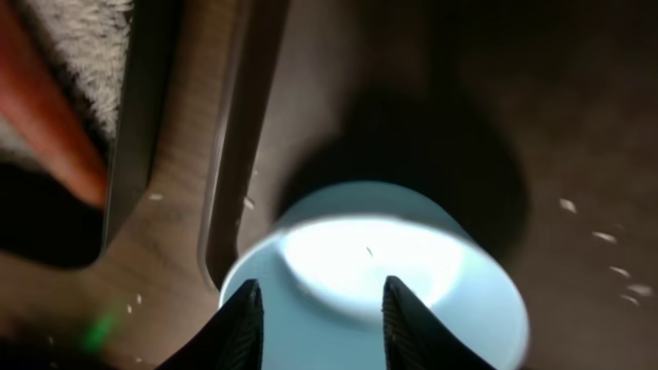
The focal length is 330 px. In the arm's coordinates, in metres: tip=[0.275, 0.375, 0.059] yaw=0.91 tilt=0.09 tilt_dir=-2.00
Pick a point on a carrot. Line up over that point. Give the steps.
Carrot: pixel (35, 108)
Spot straight below the gripper: (338, 209)
Gap right in the picture ≈ -0.123 m
Gap up in the picture ≈ 0.041 m
Picture right, in the arm's axes = (cos(yaw), sin(yaw)) = (cos(0.91), sin(0.91)) = (0.614, 0.790)
Picture up, in the arm's axes = (-sin(yaw), cos(yaw)) = (-0.790, 0.614)
Move = gap right × picture right + gap up × picture up = -0.123 × (0.614, 0.790) + 0.041 × (-0.790, 0.614) = (-0.108, -0.072) m
New position = tip + move = (0.275, 0.375) + (-0.108, -0.072) = (0.167, 0.303) m
Distance to move = √((-0.108)² + (-0.072)²) = 0.130 m
Lined up before moving (within 0.02 m)? 0.130 ≥ 0.02, so no
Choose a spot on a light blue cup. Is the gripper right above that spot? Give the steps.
Light blue cup: pixel (298, 298)
Spot straight below the gripper: (338, 209)
Gap right in the picture ≈ -0.020 m
Gap up in the picture ≈ -0.060 m
Picture right, in the arm's axes = (cos(yaw), sin(yaw)) = (cos(0.91), sin(0.91)) = (0.614, 0.790)
Picture up, in the arm's axes = (-sin(yaw), cos(yaw)) = (-0.790, 0.614)
Move = gap right × picture right + gap up × picture up = -0.020 × (0.614, 0.790) + (-0.060) × (-0.790, 0.614) = (0.035, -0.053) m
New position = tip + move = (0.275, 0.375) + (0.035, -0.053) = (0.310, 0.322) m
Distance to move = √(0.035² + (-0.053)²) = 0.064 m
Lined up (within 0.02 m)? 0.064 ≥ 0.02, so no
